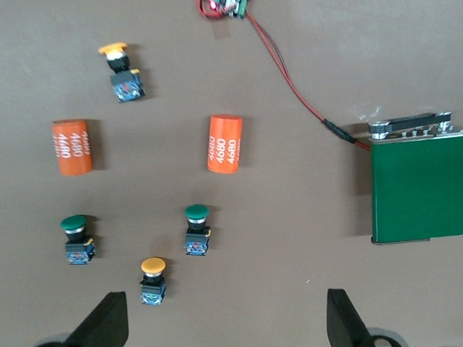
Need the orange cylinder at (70, 135)'s length.
A. 0.148 m
B. 0.082 m
B.
Calculate the distance from the orange cylinder at (70, 135) to the green cap at (196, 211).
A. 0.391 m
B. 1.256 m
C. 0.218 m
D. 0.701 m
C.
